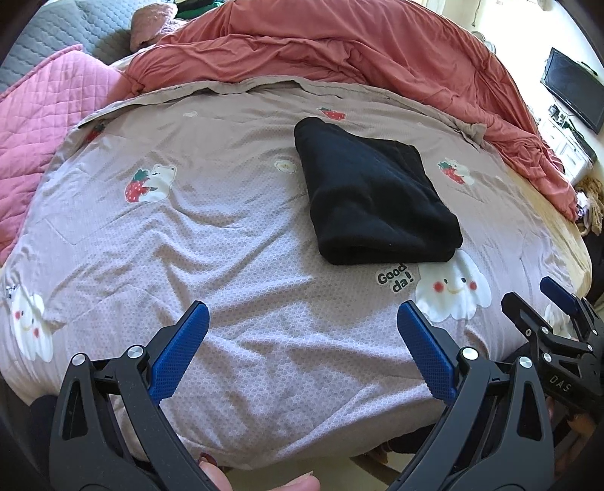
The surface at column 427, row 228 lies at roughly 9.7 inches from the camera.
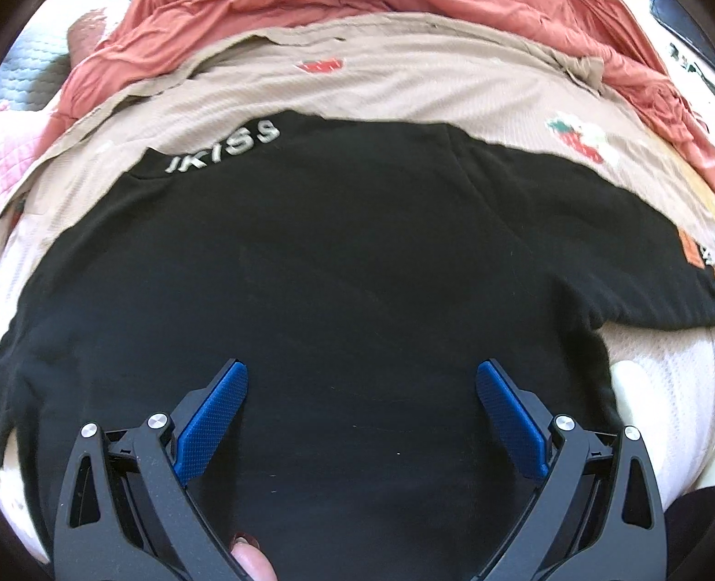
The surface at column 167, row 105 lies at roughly 9.4 inches from the camera.
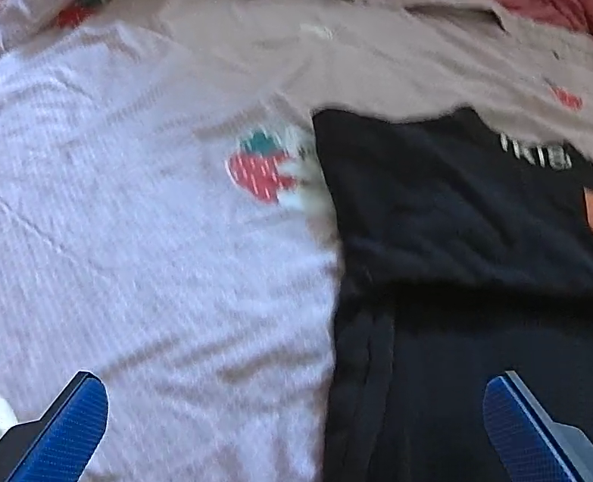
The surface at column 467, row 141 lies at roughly 14.4 inches from the camera.
